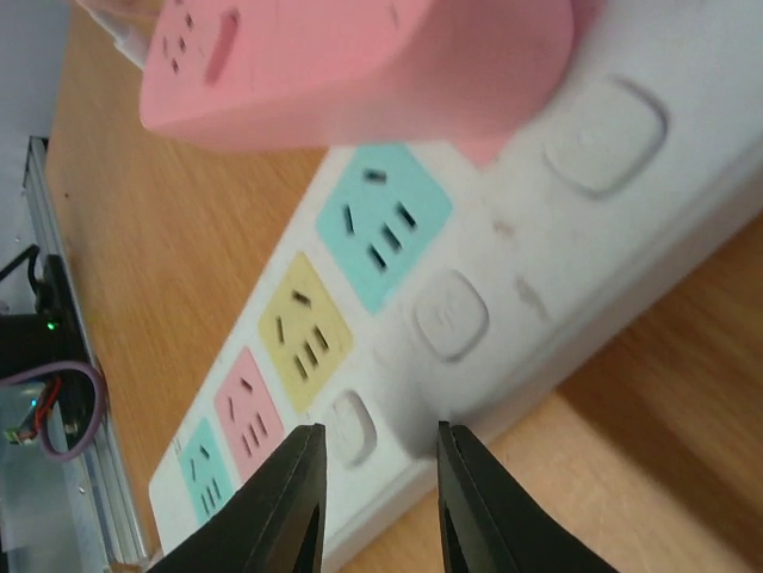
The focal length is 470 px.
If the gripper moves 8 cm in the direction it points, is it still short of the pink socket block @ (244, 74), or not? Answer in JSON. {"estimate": false}
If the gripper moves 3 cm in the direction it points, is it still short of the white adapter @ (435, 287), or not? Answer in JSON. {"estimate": false}
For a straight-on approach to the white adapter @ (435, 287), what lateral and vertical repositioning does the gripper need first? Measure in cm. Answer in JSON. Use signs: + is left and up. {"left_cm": -1.1, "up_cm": 2.9}
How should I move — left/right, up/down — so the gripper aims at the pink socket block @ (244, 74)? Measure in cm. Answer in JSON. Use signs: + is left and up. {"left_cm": 2.8, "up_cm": 6.9}
